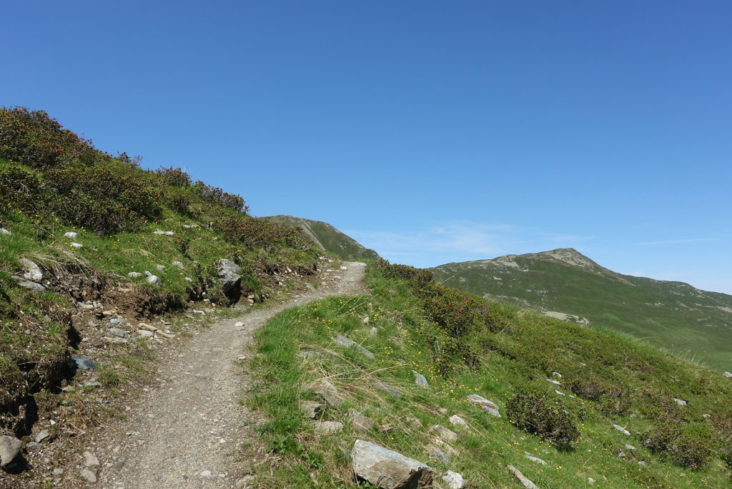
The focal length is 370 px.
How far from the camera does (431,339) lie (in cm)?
1548

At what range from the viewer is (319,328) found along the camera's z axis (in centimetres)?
1177

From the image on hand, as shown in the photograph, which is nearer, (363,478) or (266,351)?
(363,478)

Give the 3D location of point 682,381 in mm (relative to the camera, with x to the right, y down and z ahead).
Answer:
(15691, 6773, 18469)

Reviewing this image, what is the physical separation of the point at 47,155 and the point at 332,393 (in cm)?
1697

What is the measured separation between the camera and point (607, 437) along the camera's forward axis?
12391 mm

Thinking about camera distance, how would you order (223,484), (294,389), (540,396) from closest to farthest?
(223,484) → (294,389) → (540,396)

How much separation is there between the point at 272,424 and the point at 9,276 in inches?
253

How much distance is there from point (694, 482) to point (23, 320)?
1744 cm

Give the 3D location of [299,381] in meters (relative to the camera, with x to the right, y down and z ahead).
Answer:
(-1.44, 2.98, 8.13)

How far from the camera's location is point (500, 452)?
27.0 feet

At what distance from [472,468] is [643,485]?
6.58 meters

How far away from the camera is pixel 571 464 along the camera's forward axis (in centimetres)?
965

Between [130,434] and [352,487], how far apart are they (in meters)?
3.80

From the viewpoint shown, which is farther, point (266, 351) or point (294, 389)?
point (266, 351)

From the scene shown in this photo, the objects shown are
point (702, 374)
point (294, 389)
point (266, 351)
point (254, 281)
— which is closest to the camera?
point (294, 389)

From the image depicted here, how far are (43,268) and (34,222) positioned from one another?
3.17 meters

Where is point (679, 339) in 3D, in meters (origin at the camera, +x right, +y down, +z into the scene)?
(44.30, 13.44, 52.62)

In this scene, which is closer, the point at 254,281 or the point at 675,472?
the point at 675,472

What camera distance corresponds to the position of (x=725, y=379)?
2028 centimetres

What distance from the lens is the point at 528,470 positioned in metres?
8.14

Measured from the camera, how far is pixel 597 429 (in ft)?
42.4

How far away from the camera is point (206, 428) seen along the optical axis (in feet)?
21.8
